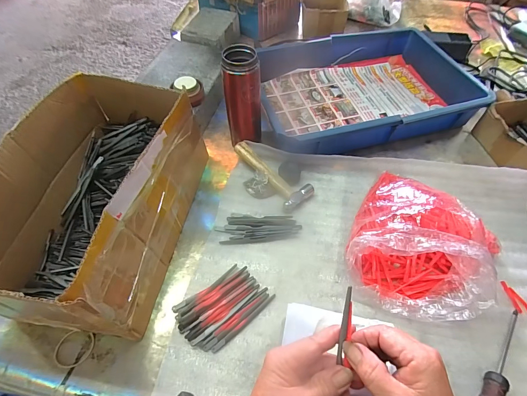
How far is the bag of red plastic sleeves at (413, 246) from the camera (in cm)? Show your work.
Opposite edges: (346, 248), (500, 248)
Actual size across the line of sight ≈ 21.1 cm
Apparent size = 500 − 346 = 154 px
Focal length ≈ 300 px
Depth = focal length × actual size ÷ apparent size = 300 × 21.1 ÷ 154 = 41.1 cm
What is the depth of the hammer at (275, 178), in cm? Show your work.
Opposite edges: (242, 142), (297, 207)
Actual size across the line of sight ≈ 14.7 cm
Apparent size = √((297 − 242)² + (207 − 142)²) = 85 px
Depth = focal length × actual size ÷ apparent size = 300 × 14.7 ÷ 85 = 51.9 cm
